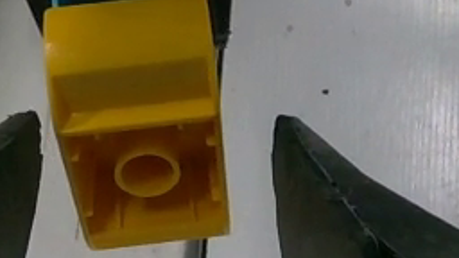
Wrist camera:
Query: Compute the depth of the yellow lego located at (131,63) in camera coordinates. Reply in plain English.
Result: The estimated depth of the yellow lego located at (131,63) from the camera is 129 millimeters.
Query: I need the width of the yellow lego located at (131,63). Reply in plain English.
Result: The physical width of the yellow lego located at (131,63) comes out to 30 millimeters.
